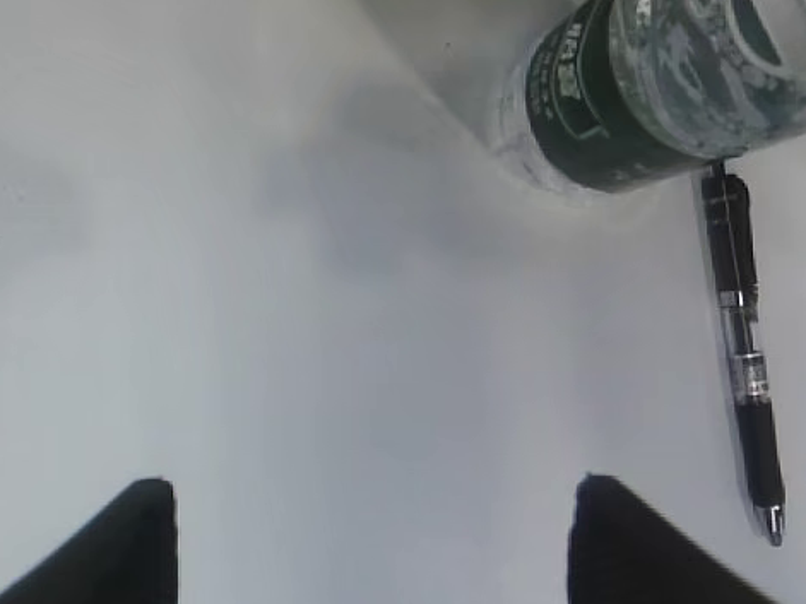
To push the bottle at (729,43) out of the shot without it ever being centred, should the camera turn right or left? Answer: Left
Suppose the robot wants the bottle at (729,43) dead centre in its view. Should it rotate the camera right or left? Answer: Right
